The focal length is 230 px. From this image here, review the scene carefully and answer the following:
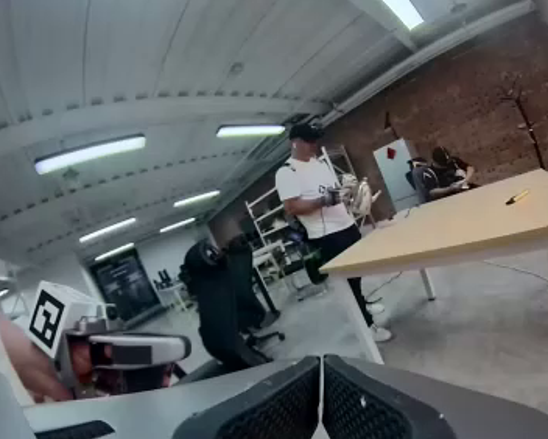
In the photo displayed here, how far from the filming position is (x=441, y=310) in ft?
4.20

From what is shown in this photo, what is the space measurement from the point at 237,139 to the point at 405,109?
2862 millimetres

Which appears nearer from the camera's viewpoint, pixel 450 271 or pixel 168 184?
pixel 450 271

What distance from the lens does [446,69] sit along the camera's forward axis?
256.3 cm

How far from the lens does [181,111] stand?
8.780 ft

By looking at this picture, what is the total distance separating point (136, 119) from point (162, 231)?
354.8 centimetres

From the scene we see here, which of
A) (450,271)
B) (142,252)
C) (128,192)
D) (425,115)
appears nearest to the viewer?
(450,271)

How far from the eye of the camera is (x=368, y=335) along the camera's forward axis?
3.139 feet

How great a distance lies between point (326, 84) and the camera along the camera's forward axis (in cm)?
341.2

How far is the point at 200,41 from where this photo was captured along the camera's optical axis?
1907 mm

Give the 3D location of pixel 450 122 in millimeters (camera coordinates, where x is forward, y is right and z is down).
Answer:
(2734, 2469, -1498)

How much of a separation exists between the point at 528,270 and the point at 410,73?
10.651ft

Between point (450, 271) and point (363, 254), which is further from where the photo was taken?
point (450, 271)

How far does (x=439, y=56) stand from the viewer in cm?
257.1

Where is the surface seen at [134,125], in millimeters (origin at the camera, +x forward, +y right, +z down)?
(2520, -1592, -1074)

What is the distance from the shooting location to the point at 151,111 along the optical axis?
8.022 feet

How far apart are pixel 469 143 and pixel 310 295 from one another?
312.3cm

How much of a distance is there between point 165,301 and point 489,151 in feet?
22.36

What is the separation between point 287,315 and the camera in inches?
102.85

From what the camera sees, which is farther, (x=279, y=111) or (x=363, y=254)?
(x=279, y=111)

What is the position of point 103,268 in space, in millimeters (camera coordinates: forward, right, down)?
(4927, -3943, 1013)

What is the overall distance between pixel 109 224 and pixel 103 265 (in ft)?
3.38

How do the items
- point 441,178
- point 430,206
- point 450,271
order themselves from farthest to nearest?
point 441,178 → point 450,271 → point 430,206
